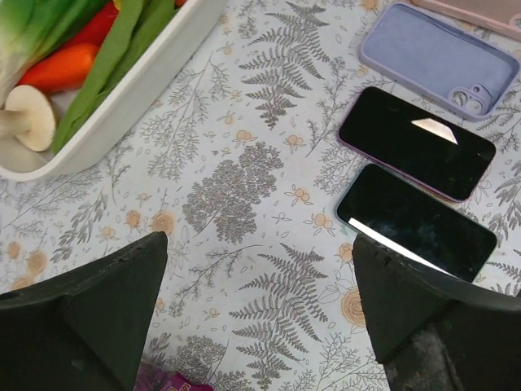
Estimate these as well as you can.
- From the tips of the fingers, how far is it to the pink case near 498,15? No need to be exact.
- 38 cm in a straight line.
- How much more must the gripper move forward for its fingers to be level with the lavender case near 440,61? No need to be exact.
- Around 25 cm forward.
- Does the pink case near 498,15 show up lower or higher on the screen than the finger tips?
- The pink case near 498,15 is higher in the image.
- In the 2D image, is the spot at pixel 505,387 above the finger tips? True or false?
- False.
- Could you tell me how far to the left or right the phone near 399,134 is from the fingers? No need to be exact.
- Should be 14 cm to the right.
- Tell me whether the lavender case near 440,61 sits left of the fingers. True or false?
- false
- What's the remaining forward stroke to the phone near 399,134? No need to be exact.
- About 18 cm, forward only.
